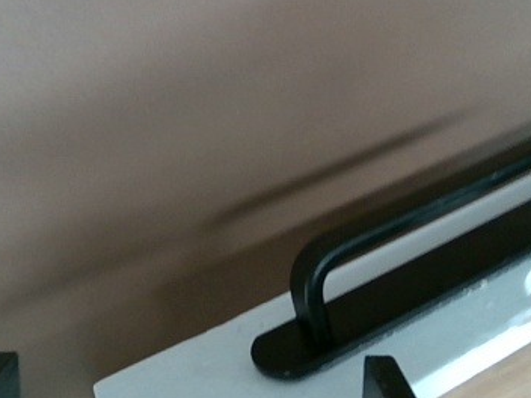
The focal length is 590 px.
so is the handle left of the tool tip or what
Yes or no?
no

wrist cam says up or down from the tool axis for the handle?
Camera frame says up.

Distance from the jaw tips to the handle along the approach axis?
54 mm.

